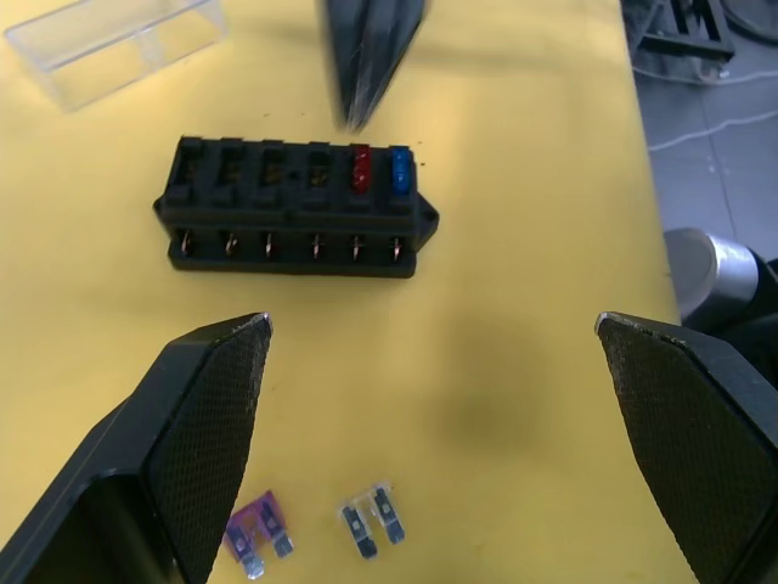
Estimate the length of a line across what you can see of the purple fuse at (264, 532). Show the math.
Physical size ~ 1.7 cm
Edge pixels: (232, 553), (283, 522)
Apparent size = sqrt((283 - 232)**2 + (553 - 522)**2) = 60 px
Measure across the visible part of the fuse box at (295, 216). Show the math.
Physical size ~ 4.8 cm
Edge pixels: (294, 272), (298, 144)
Apparent size = sqrt((298 - 294)**2 + (272 - 144)**2) = 128 px
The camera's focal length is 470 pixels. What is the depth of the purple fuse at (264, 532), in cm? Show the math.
Depth = focal length * physical size / apparent size = 470 * 1.7 / 60 = 13.3 cm
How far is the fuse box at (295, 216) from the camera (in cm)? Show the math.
Depth = focal length * physical size / apparent size = 470 * 4.8 / 128 = 17.6 cm
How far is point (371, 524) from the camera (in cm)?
14.1
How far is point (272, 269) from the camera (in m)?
0.18
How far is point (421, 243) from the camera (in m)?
0.19
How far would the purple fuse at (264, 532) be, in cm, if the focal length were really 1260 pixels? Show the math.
Depth = focal length * physical size / apparent size = 1260 * 1.7 / 60 = 35.7 cm
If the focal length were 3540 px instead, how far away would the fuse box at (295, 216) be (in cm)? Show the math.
Depth = focal length * physical size / apparent size = 3540 * 4.8 / 128 = 132.8 cm
